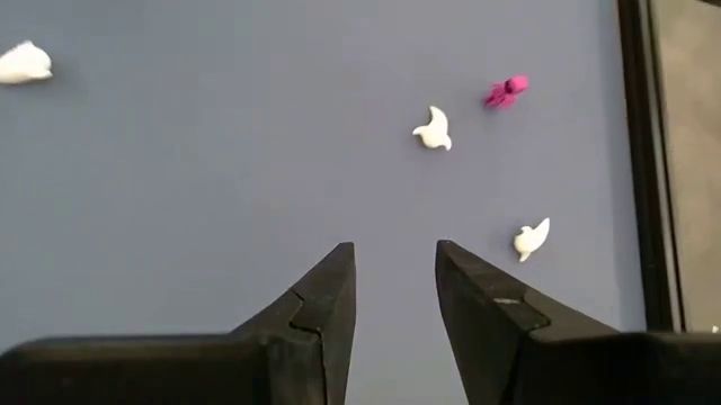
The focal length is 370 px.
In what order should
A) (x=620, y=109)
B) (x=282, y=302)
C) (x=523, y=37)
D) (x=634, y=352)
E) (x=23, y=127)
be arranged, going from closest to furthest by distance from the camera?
(x=634, y=352), (x=282, y=302), (x=23, y=127), (x=523, y=37), (x=620, y=109)

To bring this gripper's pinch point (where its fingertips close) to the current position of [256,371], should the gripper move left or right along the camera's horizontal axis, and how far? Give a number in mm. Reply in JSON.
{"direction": "left", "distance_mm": 20}

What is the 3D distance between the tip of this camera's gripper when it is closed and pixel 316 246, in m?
0.12

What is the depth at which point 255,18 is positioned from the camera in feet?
0.75

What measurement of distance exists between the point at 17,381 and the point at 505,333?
0.07 metres

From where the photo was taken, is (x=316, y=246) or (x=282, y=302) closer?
(x=282, y=302)

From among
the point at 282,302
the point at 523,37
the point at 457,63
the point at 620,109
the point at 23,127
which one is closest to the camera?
the point at 282,302

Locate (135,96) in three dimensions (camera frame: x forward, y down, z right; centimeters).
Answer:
(20.2, -5.8, -12.4)

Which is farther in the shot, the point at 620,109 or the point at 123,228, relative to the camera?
the point at 620,109

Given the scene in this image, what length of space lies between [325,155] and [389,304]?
0.328 ft

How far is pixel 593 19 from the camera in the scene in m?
0.32

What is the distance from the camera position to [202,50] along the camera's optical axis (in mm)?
217

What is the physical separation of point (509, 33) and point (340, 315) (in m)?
0.29

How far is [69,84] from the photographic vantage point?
19.3cm

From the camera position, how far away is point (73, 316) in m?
0.18

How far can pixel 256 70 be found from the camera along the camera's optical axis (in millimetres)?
224

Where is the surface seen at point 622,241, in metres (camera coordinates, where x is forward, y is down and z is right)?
(0.292, 0.032, 0.211)

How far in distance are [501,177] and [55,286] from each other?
0.27 meters

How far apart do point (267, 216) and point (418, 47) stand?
160 millimetres

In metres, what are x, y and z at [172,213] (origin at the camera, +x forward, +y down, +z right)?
(0.198, 0.006, -0.101)

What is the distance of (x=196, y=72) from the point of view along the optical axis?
0.21 meters

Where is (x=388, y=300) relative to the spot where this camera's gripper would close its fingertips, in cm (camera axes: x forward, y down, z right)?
(11.7, 4.3, 0.7)

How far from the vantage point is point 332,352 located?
67 mm

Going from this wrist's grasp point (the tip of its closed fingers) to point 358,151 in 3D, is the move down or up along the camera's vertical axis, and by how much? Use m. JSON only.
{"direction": "up", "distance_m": 0.051}

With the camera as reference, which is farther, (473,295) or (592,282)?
(592,282)

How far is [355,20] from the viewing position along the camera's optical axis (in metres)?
0.25

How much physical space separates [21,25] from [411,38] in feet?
0.74
